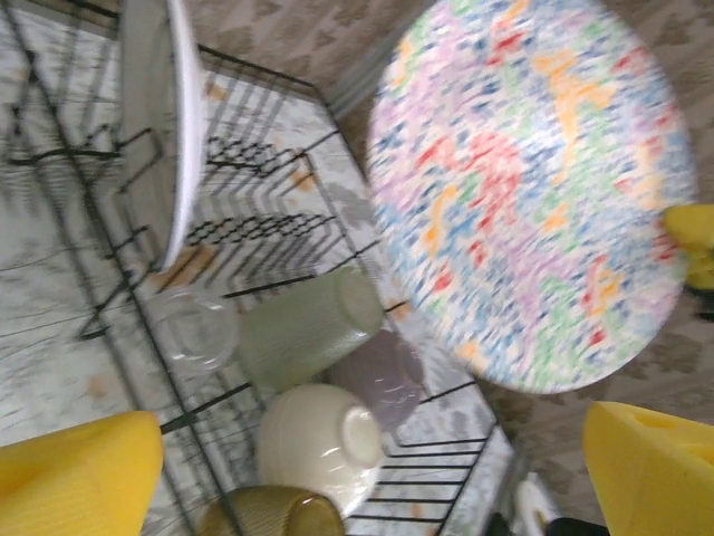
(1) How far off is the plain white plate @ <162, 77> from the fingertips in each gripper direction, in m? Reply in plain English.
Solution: Go 0.140 m to the left, 0.061 m up and 0.255 m forward.
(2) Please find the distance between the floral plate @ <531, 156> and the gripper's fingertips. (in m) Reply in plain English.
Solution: 0.232 m away.
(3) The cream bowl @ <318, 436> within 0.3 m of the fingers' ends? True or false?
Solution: True
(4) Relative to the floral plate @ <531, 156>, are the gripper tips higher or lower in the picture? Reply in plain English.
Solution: The gripper tips are lower in the picture.
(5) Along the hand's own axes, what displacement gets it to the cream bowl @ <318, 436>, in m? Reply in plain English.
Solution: The TCP reaches the cream bowl @ <318, 436> after a tool-frame translation of 0.034 m to the left, 0.183 m down and 0.169 m forward.
